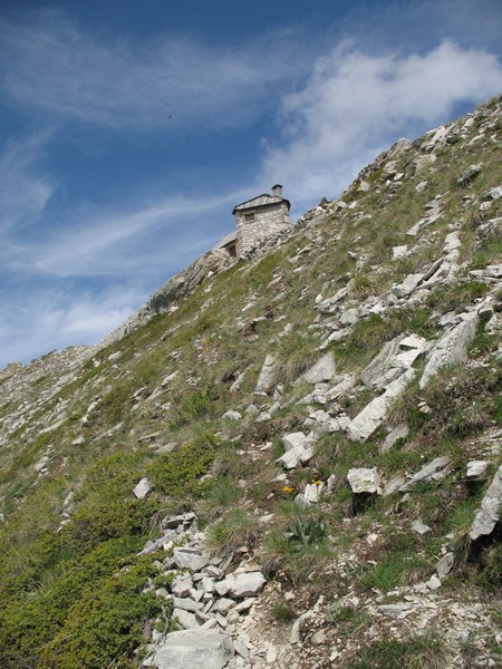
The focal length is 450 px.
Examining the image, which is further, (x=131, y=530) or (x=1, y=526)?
(x=1, y=526)

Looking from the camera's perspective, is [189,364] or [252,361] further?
[189,364]

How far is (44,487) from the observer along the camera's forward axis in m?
14.2

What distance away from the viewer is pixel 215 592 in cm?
582

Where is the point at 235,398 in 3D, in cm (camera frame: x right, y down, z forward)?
(-40, 171, 1212)

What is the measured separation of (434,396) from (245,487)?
138 inches

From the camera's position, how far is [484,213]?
38.8 feet

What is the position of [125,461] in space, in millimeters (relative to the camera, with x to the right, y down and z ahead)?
(-3168, 3197, 11461)

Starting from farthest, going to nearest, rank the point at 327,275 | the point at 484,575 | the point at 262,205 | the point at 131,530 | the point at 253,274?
the point at 262,205, the point at 253,274, the point at 327,275, the point at 131,530, the point at 484,575

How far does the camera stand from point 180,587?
609 cm

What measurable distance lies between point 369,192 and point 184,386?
15.5m

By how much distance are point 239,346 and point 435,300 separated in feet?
24.3

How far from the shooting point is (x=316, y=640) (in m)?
4.48

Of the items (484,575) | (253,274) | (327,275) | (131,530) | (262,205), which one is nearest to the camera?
(484,575)

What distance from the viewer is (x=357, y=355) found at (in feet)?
31.8

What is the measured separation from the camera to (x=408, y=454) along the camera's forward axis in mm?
6184

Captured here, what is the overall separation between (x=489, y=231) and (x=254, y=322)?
814cm

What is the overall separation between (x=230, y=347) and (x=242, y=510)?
29.2 feet

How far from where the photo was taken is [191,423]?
12094mm

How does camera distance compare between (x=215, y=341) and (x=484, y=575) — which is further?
(x=215, y=341)

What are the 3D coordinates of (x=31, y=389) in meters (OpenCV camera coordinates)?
(-21.70, 5.47, 44.94)

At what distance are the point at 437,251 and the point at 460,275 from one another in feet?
9.09

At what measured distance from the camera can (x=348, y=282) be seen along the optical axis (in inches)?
544
